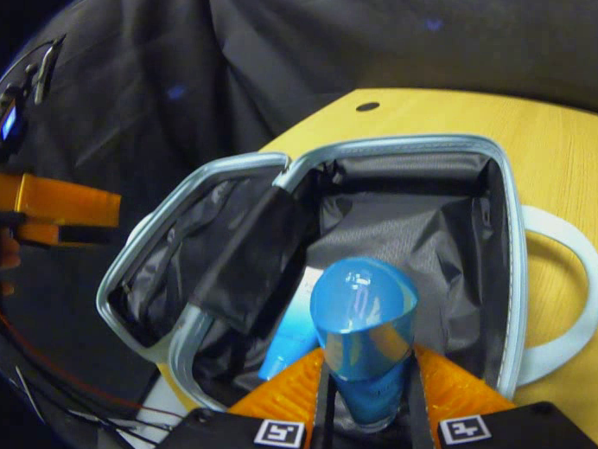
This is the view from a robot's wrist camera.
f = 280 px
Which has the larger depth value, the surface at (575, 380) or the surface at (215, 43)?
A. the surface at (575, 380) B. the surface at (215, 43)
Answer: B
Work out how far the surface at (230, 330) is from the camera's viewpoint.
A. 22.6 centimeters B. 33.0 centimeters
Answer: A
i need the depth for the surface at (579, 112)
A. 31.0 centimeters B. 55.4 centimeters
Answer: A
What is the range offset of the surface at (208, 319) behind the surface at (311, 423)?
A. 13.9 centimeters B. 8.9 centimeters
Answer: A
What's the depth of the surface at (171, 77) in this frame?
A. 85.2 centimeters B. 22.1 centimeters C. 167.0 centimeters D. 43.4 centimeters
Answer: A
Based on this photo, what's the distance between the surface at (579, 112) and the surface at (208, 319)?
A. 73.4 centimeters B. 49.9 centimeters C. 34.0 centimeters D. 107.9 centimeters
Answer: A
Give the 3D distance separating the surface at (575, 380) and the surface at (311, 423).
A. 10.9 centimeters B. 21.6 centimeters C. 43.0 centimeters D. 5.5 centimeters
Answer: B
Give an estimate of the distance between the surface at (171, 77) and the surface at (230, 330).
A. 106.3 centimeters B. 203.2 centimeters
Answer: A
